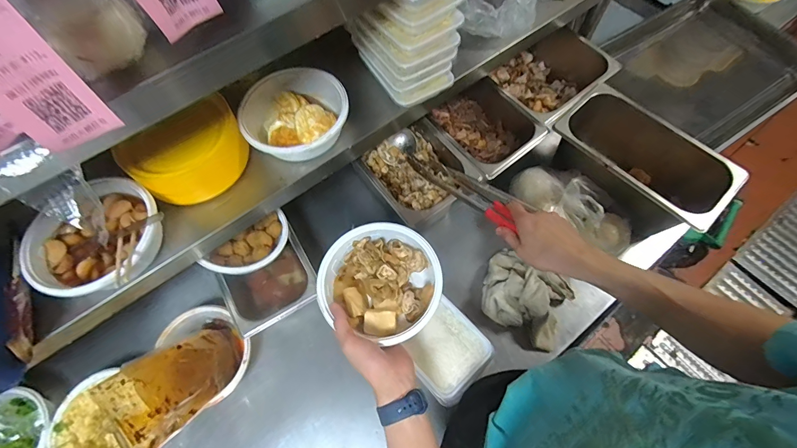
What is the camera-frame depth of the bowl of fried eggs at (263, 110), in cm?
59.3
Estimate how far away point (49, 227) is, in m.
0.478
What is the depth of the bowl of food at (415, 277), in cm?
52.5
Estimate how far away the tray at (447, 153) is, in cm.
74.4
